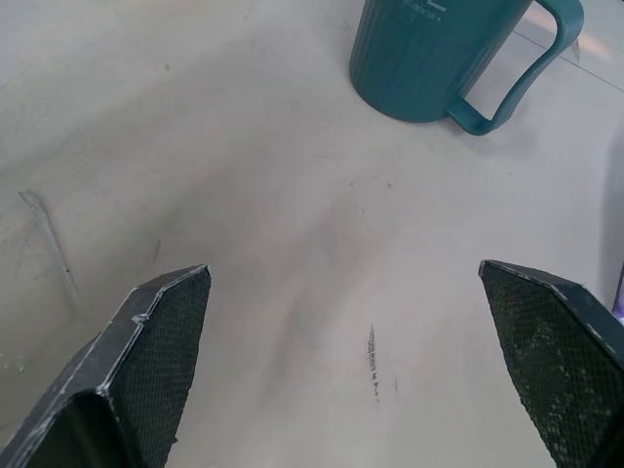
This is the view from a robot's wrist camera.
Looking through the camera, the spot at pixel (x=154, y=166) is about 17.3 cm away.
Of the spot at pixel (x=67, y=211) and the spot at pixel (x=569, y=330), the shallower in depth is the spot at pixel (x=569, y=330).
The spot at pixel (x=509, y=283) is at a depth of 8.6 cm.
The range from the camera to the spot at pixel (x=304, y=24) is 23.7 cm.
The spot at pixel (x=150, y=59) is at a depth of 20.1 cm.
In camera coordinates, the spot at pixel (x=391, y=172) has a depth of 19.4 cm.
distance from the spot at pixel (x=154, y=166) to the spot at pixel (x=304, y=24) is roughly 13.6 cm
